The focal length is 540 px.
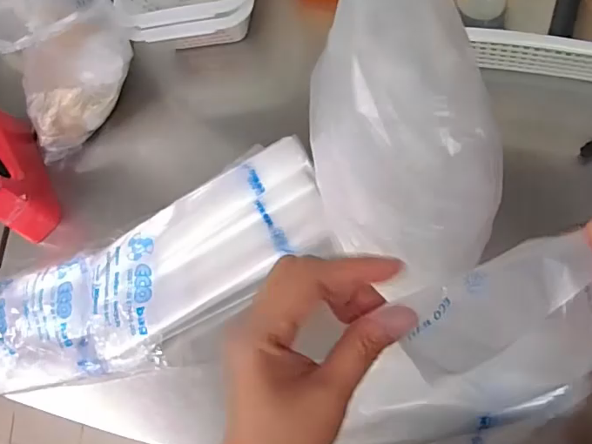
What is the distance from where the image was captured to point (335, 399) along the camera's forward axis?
0.778 ft

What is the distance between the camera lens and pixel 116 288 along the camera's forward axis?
1.603 feet

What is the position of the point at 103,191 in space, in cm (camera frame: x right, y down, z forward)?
(-25.6, -4.5, 68.8)

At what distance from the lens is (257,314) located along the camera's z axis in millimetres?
237

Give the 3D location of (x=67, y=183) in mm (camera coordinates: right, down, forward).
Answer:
(-298, -56, 660)

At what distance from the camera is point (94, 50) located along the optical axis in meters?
0.498

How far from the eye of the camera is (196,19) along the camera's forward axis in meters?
0.535

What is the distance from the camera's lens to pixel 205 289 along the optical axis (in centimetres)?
49.5

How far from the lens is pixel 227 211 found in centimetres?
52.8

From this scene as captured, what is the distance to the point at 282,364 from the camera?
0.234 m

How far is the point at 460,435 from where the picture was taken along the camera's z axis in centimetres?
41.8
